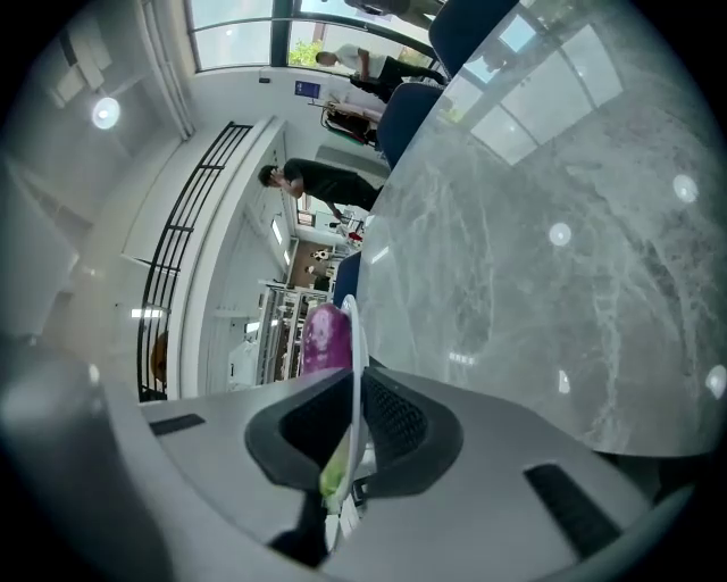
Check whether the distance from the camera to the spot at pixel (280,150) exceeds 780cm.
No
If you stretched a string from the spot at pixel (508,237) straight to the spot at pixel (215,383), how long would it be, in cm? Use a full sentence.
Going straight from the spot at pixel (508,237) to the spot at pixel (215,383) covers 440cm.
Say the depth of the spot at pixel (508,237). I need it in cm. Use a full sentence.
In this image, the depth of the spot at pixel (508,237) is roughly 16cm.
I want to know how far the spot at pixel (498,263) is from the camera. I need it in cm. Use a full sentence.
The spot at pixel (498,263) appears at a camera distance of 17cm.
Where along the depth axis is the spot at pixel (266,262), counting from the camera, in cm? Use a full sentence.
From the viewpoint of this photo, the spot at pixel (266,262) is 461cm away.
